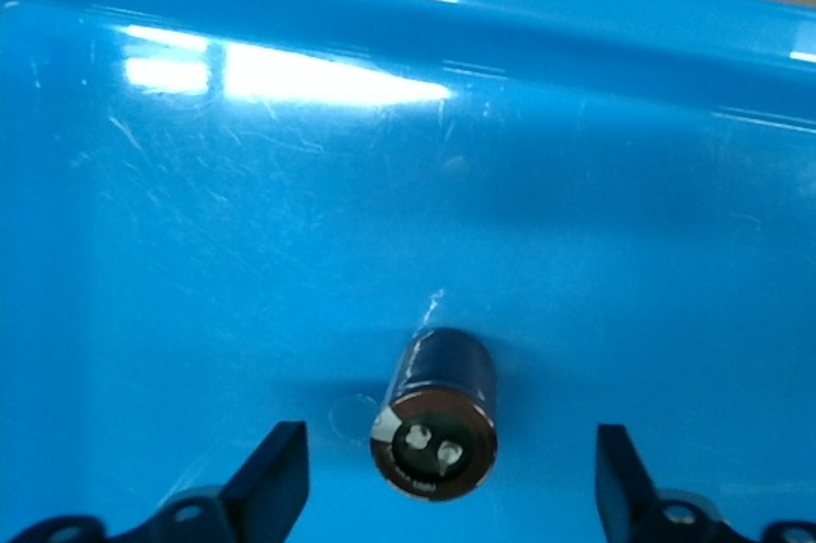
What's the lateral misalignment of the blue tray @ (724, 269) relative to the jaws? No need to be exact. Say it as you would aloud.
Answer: Eight centimetres to the right.
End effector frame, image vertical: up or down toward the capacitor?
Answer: Up.
